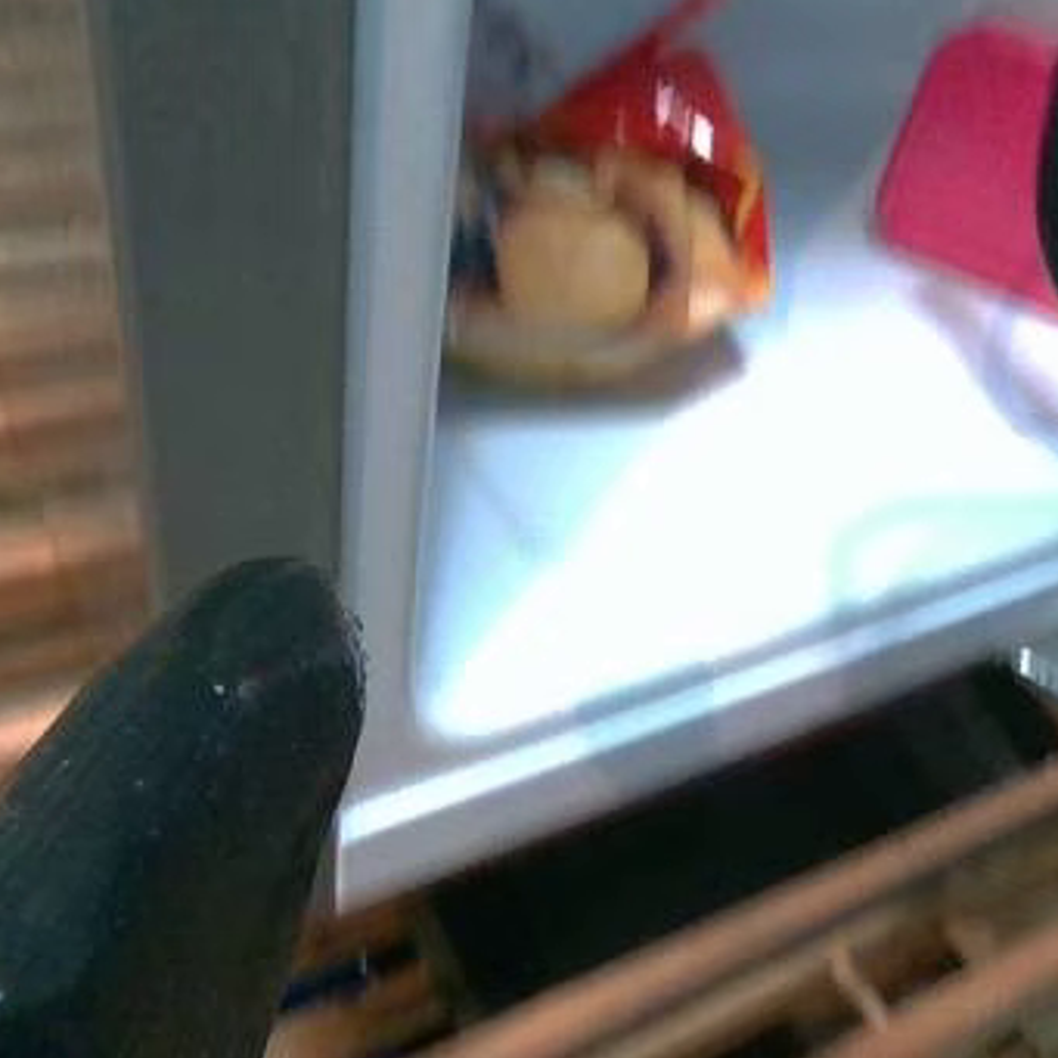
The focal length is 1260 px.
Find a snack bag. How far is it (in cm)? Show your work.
Position in the image: (612, 215)
Edges: (563, 93), (632, 370)
Span in the image = sqrt((632 - 563)**2 + (370 - 93)**2) = 285 px
Physical span ~ 5.9 cm
Distance = focal length * physical span / span in the image = 1260 * 5.9 / 285 = 26.1 cm
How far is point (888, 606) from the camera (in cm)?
25.6
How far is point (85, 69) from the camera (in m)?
0.104
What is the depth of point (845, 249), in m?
0.348
